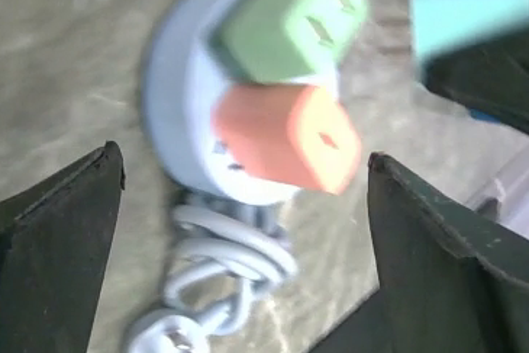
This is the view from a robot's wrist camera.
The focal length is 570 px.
Does nudging the teal plug at (x=460, y=10) on its left side, as the camera sees it, move it farther or closer, relative to the green plug at (x=299, y=22)?
Farther
To shift a digital zoom from framing the teal plug at (x=460, y=10) to framing the green plug at (x=299, y=22), which horizontal direction must the view pan in the image, left or right?
Left
